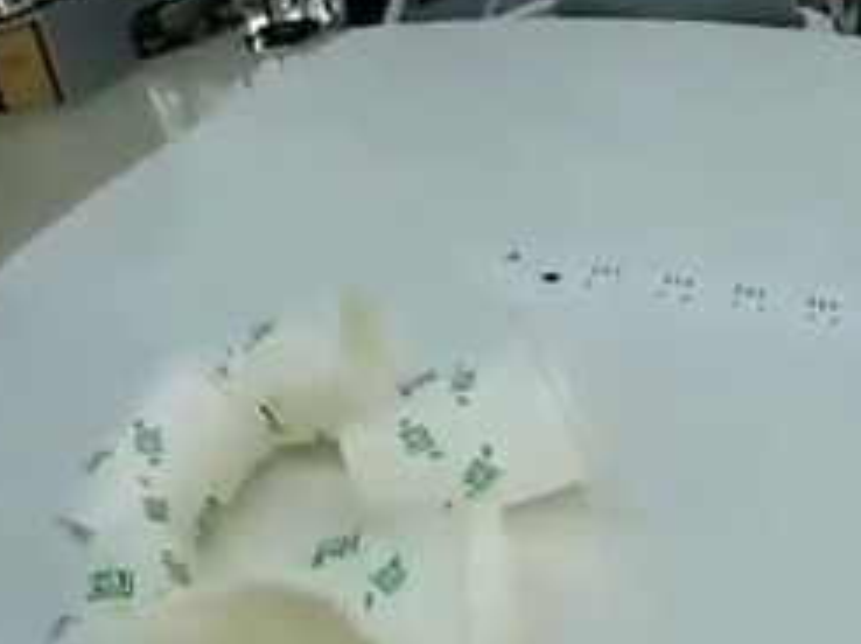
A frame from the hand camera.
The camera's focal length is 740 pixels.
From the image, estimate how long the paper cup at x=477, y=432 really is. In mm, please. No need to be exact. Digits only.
81
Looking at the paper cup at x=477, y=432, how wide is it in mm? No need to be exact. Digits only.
49
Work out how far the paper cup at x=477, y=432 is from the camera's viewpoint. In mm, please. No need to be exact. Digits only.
267
